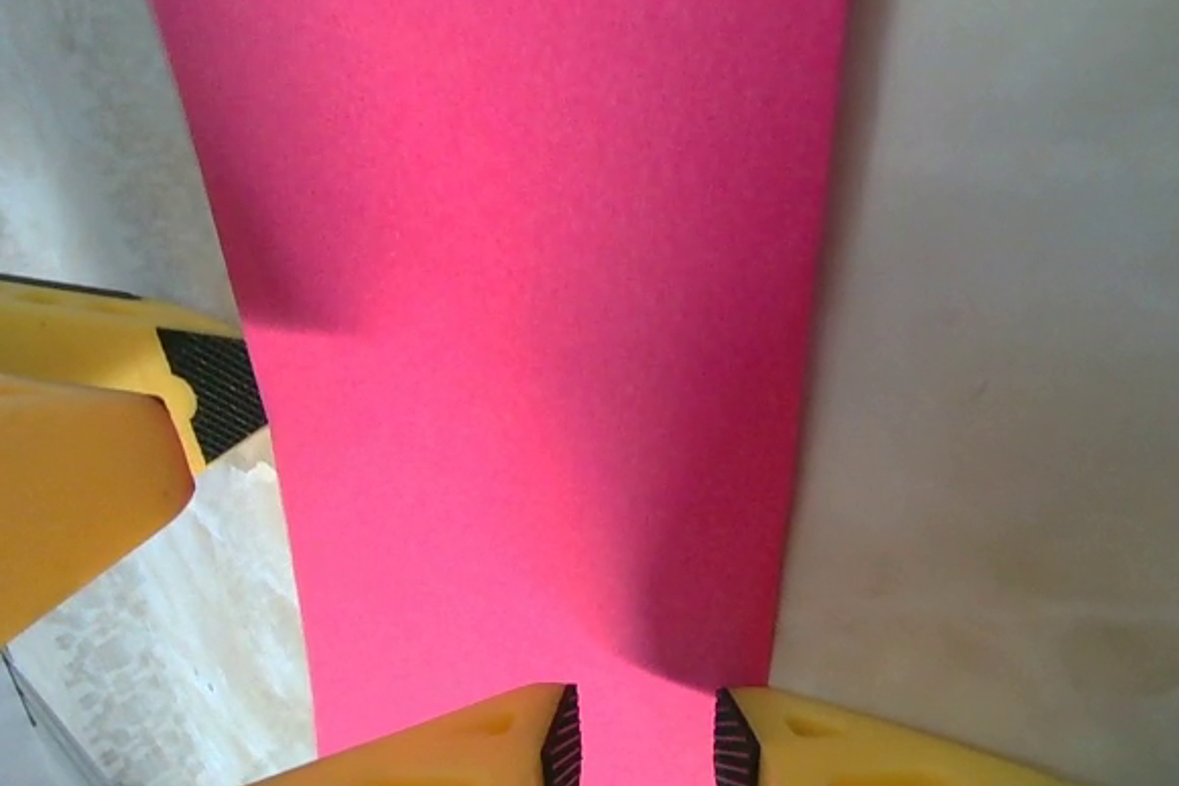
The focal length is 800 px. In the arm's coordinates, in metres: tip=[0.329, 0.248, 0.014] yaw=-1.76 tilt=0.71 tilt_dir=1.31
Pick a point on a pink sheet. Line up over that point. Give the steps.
Pink sheet: pixel (513, 157)
Spot straight below the gripper: (679, 700)
Gap right in the image ~ -0.021 m
Gap up in the image ~ 0.062 m
Image right, in the arm's axes = (cos(yaw), sin(yaw)) = (cos(-1.76), sin(-1.76)) = (-0.188, -0.982)
Image up, in the arm's axes = (-sin(yaw), cos(yaw)) = (0.982, -0.188)
Move = gap right * image right + gap up * image up = -0.021 * (-0.188, -0.982) + 0.062 * (0.982, -0.188) = (0.065, 0.009) m
Target = tip + move = (0.329, 0.248) + (0.065, 0.009) = (0.394, 0.257) m
Distance to move = sqrt(0.065**2 + 0.009**2) = 0.066 m
Already lined up (within 0.02 m)? 0.066 >= 0.02, so no
